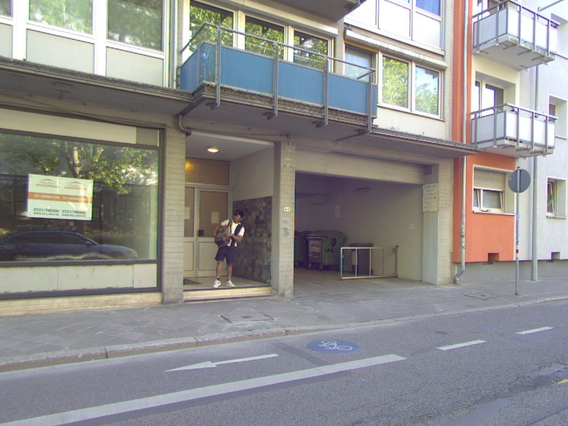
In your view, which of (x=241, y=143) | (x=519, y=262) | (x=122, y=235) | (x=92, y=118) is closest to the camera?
(x=92, y=118)

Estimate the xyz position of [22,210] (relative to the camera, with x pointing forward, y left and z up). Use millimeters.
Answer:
(6957, 4339, 36)

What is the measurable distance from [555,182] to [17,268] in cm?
1686

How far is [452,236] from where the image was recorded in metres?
12.4

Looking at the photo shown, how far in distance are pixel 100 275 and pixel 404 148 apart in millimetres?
8065

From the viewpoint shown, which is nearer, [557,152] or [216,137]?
[216,137]

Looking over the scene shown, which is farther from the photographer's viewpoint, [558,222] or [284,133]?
[558,222]

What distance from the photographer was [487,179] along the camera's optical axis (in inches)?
539

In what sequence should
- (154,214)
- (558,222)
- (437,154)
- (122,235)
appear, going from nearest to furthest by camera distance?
(154,214) → (122,235) → (437,154) → (558,222)

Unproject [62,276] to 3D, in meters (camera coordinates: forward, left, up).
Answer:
(7.27, 3.87, -1.07)

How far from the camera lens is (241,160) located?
435 inches

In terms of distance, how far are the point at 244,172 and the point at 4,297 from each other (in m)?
5.92

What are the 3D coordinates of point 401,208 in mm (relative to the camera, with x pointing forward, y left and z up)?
(13501, -3731, 122)

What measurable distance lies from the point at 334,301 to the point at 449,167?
237 inches

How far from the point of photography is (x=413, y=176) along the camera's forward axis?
1257 centimetres

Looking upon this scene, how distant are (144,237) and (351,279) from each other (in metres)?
5.87

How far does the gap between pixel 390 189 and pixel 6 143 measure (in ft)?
34.8

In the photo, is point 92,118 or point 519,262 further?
point 519,262

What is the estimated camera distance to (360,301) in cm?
892

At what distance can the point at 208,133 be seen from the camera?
8.88 m

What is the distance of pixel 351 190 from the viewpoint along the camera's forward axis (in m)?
15.6

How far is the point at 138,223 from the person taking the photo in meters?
9.21

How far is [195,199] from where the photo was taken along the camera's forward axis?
11.0 metres
